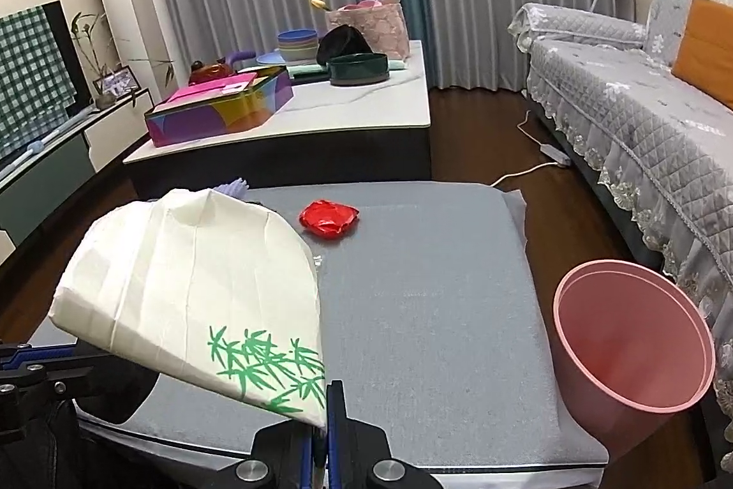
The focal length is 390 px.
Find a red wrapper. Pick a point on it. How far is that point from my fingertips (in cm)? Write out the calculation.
Where the fingertips would meet: at (321, 408), depth ≈ 12.9 cm
Red wrapper: at (329, 217), depth ≈ 51.7 cm
Forward = object depth - fingertip depth = 51.7 - 12.9 = 38.8 cm
Right of the fingertips ≈ 1.3 cm
Down from the fingertips ≈ -14.7 cm
Straight-line distance = √(forward² + right² + down²) = √(38.8² + 1.3² + (-14.7)²) = 41.5 cm
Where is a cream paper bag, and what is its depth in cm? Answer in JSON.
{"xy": [190, 290], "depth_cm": 9.9}
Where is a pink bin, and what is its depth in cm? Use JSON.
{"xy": [630, 346], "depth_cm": 47.1}
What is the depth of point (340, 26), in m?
0.843
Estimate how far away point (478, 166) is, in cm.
126.1
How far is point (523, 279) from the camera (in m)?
0.404
